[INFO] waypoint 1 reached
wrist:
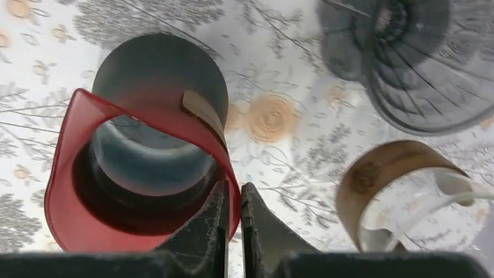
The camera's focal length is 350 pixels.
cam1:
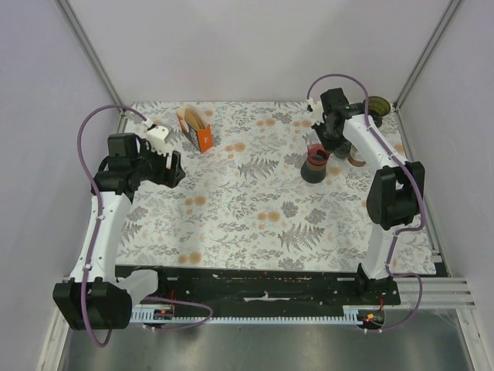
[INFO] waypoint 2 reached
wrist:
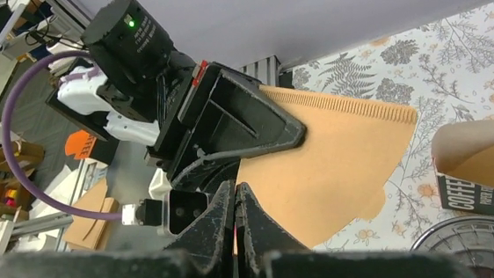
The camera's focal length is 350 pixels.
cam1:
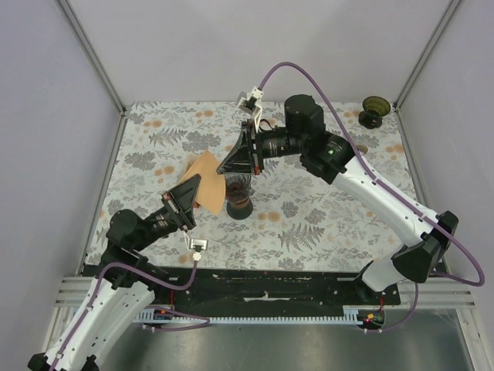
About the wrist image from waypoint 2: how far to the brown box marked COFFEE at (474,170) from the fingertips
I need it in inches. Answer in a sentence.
The distance separating the brown box marked COFFEE at (474,170) from the fingertips is 14.9 inches.
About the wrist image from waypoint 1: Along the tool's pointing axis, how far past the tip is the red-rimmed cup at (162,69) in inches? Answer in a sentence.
Along where the gripper points, the separation between its tips and the red-rimmed cup at (162,69) is 4.1 inches.
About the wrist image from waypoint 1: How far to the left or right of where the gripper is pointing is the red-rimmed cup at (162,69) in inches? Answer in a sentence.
In the left-right direction, the red-rimmed cup at (162,69) is displaced from the claw by 1.8 inches left.
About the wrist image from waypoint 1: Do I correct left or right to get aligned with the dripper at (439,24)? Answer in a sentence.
To line up with the dripper at (439,24), the gripper must shift right.
